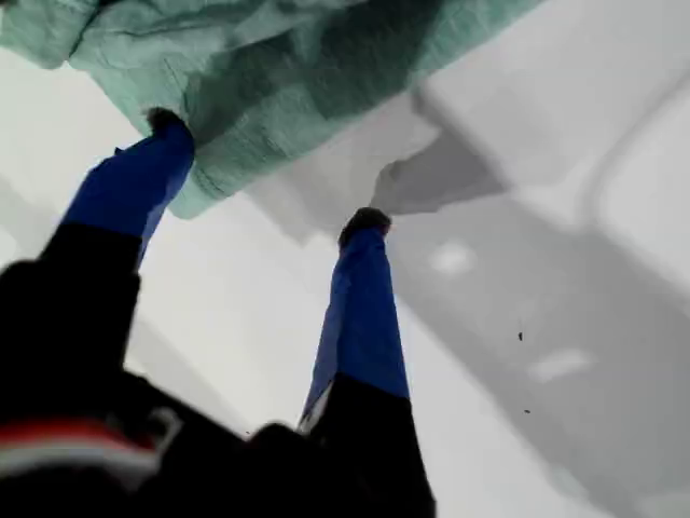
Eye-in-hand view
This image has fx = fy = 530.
<question>How far is point x=99, y=130 from where the picture was taken?</question>
<answer>~189 millimetres.</answer>
<question>depth of point x=502, y=491</question>
<answer>~190 millimetres.</answer>
<question>Order point x=32, y=146 and point x=469, y=394 by distance to the camera: which is closest?</question>
<answer>Point x=469, y=394.</answer>
<question>Pick the farther one: point x=466, y=501 or point x=686, y=235.</question>
<answer>Point x=466, y=501.</answer>
